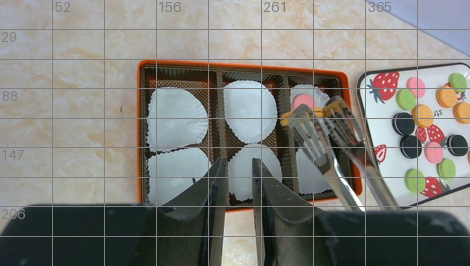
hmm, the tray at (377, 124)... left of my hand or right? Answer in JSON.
{"answer": "right"}
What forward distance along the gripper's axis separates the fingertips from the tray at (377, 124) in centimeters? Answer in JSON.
{"answer_cm": 22.9}
